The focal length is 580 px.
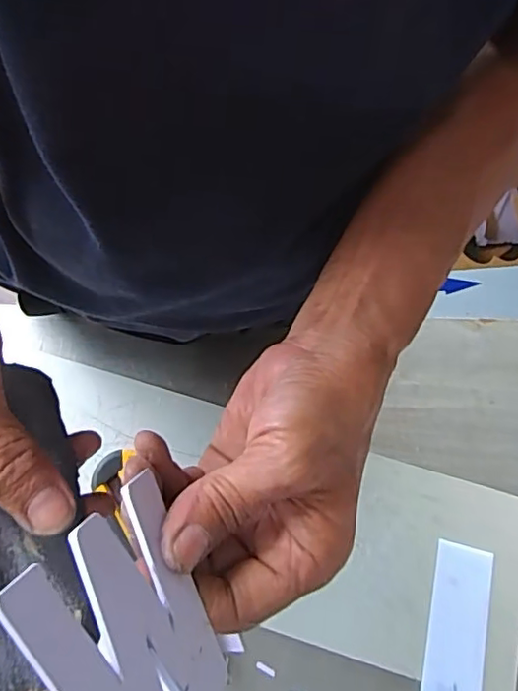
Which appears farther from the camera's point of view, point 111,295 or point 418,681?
point 418,681

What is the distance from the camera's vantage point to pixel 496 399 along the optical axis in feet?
1.594

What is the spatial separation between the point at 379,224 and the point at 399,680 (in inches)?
12.30

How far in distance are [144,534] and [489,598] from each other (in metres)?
0.318

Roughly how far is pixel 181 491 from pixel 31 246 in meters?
0.183

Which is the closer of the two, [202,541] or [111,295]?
[202,541]

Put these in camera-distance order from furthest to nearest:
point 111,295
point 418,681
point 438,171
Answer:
1. point 418,681
2. point 111,295
3. point 438,171

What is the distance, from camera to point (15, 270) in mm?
359

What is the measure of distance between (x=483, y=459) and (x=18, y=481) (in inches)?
14.50

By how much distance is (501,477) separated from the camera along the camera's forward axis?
467mm

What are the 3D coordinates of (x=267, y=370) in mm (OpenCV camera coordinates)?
(3, 11, 272)

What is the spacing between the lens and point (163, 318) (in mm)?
366

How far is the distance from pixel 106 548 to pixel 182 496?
43 millimetres

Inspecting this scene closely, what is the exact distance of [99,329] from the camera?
48.3cm

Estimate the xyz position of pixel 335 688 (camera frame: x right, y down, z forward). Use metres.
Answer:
(0.049, 0.227, 0.412)

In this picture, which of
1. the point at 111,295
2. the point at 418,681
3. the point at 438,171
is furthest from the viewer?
the point at 418,681

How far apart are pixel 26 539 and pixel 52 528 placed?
3.0cm

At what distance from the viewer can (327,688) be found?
41.2 cm

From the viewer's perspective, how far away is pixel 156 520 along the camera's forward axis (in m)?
0.224

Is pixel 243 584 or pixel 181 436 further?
pixel 181 436

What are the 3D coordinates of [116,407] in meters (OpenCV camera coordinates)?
(-0.114, 0.048, 0.464)

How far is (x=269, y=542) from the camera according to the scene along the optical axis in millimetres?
247

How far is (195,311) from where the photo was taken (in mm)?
353
